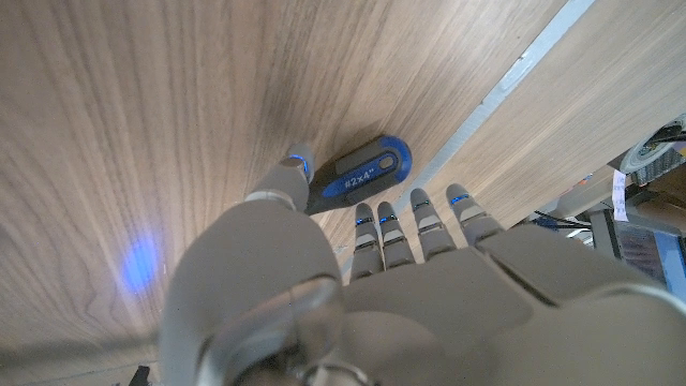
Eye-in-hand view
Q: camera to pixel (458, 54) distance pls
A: From the viewpoint of this photo, pixel (458, 54) is 5.7 in away.
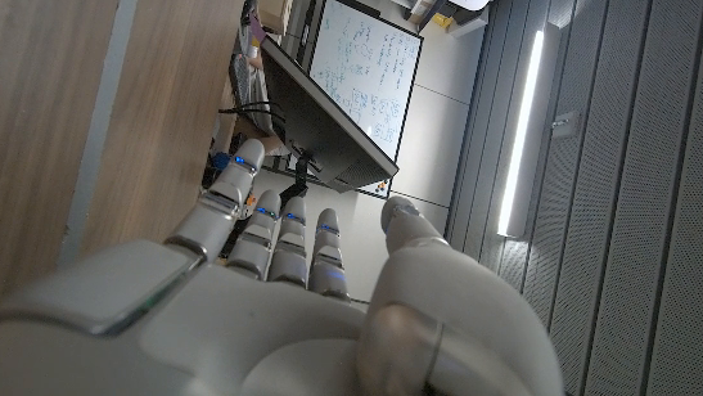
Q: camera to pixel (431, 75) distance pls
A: From the viewpoint of this photo, pixel (431, 75) is 95.2 in away.
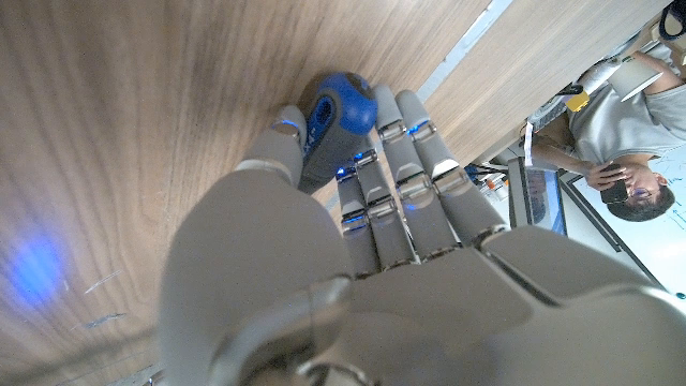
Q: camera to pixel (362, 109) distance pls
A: From the viewpoint of this photo, pixel (362, 109) is 4.2 in away.
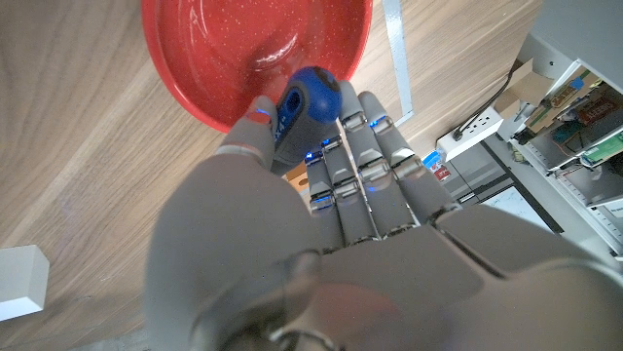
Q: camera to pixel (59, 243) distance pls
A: From the viewpoint of this photo, pixel (59, 243) is 12.2 in away.
